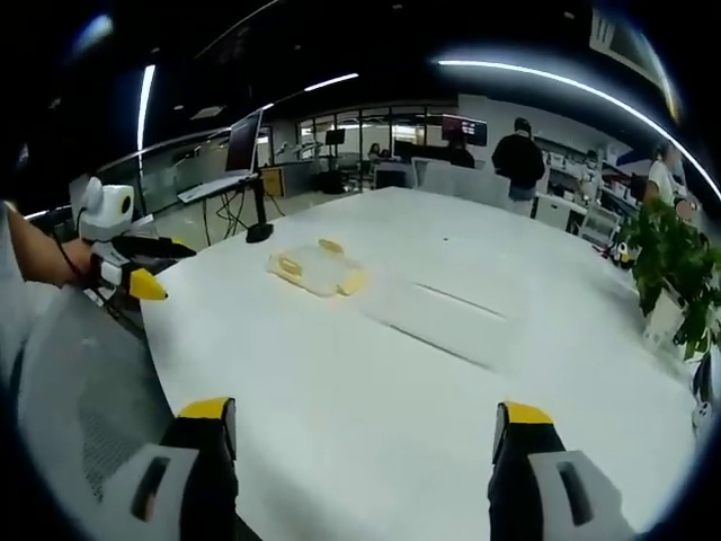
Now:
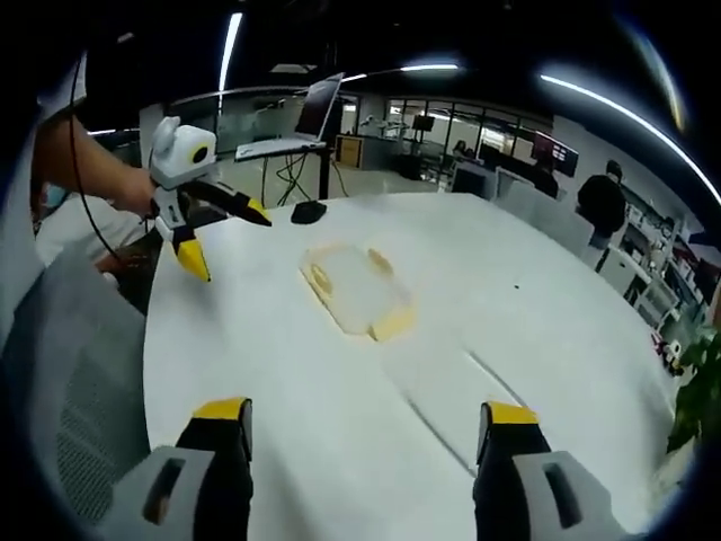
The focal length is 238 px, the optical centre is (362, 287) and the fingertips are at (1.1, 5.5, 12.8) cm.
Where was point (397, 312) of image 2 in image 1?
[355, 275]
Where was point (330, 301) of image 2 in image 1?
[301, 279]
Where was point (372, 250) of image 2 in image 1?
[322, 240]
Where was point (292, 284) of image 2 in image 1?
[263, 282]
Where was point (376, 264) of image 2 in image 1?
[328, 249]
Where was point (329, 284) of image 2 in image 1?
[298, 268]
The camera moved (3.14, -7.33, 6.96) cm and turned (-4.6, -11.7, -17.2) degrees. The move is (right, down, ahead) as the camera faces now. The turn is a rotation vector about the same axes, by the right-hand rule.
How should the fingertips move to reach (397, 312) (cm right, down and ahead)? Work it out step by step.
In image 1: (355, 275)
Lens distortion: small
Without the rotation = (355, 275) rotated by (4.6, 11.7, 17.2) degrees = (410, 261)
Shift in y = 261 − 312 = -51 px
Pixels from centre = 261 − 287 = -26 px
Depth = (focal length × move down − pixels from centre × move ahead) ÷ shift = (238 × (-7.33) − (-26) × 6.96) ÷ (-51) = (-1744.54 − (-180.96)) ÷ (-51) = -1563.58 ÷ (-51) = 30.7 cm
Right of the camera = (x − centre x) × depth ÷ focal length = (397 − 362) × 30.7 ÷ 238 = 4.5 cm
Down from the camera = (y − centre y) × depth ÷ focal length = (312 − 287) × 30.7 ÷ 238 = 3.2 cm
From the fingertips = (right, down, depth) − fingertips = (4.5, 3.2, 30.7) − (1.1, 5.5, 12.8) = (3.4, -2.3, 17.9) cm
Between the fingers? no
